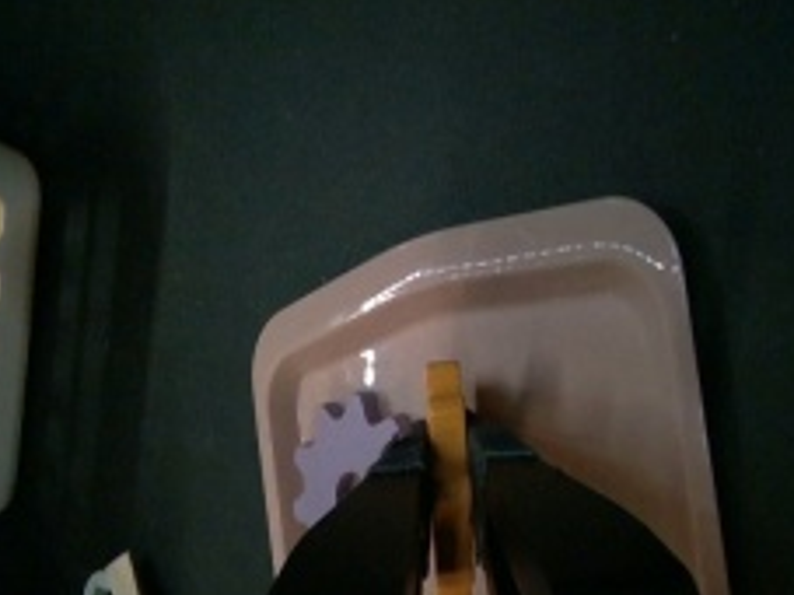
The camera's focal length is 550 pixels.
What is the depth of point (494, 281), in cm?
16.3
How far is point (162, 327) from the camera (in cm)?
25.3
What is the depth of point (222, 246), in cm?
23.0
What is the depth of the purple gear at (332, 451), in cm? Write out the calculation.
Real span ≈ 4.1 cm
Edge pixels: (301, 486), (379, 401)
Apparent span = √((379 − 301)² + (486 − 401)²) = 115 px
Distance = focal length × real span ÷ apparent span = 550 × 4.1 ÷ 115 = 19.6 cm
